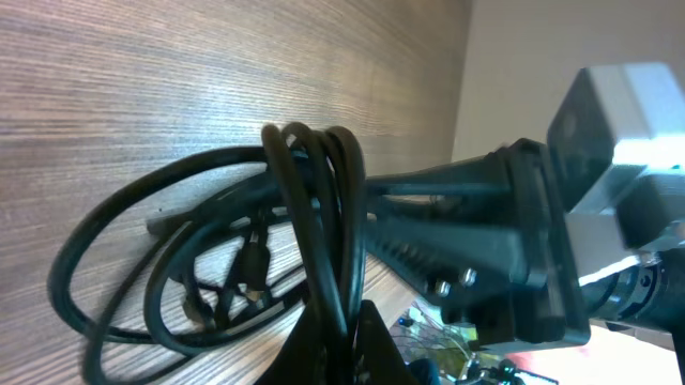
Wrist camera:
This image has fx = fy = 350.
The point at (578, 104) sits 13 cm from the camera.
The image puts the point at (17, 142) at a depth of 17 cm.
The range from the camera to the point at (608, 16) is 69 cm.
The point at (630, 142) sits 11 cm from the camera.
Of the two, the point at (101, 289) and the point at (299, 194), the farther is the point at (101, 289).
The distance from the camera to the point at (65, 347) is 21 cm.
